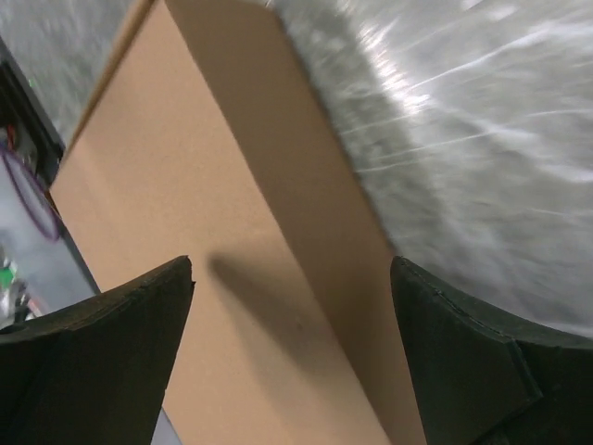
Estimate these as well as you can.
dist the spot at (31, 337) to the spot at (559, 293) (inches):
6.4
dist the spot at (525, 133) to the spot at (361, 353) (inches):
3.8
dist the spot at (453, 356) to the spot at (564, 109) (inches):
3.5
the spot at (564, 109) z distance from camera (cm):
11.7
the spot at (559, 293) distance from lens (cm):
13.6
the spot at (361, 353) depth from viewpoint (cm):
13.3
